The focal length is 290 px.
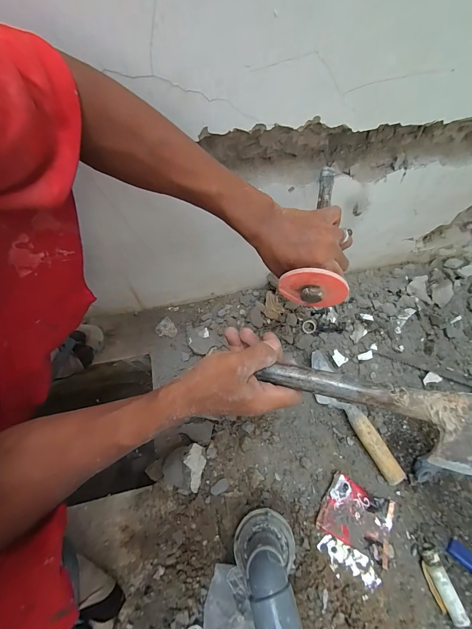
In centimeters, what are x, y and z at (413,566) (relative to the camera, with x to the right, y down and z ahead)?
(26.9, 37.6, 44.5)

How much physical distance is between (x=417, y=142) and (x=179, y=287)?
481mm

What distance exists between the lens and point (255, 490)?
51.0cm

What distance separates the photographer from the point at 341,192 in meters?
0.451

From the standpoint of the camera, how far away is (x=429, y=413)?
24.1 centimetres

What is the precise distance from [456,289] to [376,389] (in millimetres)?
549

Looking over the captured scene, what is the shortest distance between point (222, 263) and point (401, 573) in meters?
0.562

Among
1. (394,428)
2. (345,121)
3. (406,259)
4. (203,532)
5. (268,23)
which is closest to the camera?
(268,23)

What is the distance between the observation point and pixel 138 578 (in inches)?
17.92

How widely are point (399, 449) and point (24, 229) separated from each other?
624 millimetres

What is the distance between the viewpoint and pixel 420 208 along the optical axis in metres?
0.508

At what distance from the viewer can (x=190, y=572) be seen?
1.480 ft

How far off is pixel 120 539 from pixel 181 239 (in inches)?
18.83

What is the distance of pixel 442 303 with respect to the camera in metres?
0.624

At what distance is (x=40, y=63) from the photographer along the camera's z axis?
199mm

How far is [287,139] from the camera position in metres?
0.397

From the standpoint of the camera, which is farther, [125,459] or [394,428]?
[125,459]

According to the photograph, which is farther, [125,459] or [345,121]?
[125,459]

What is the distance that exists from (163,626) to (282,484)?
0.788ft

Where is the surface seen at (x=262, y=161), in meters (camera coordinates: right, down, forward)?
(0.042, -0.233, 0.429)

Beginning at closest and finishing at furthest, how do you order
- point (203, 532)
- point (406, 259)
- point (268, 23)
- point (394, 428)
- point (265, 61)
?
point (268, 23)
point (265, 61)
point (203, 532)
point (394, 428)
point (406, 259)

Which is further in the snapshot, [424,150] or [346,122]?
[424,150]

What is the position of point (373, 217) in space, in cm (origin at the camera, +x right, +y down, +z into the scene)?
(25.0, -17.8, 51.0)
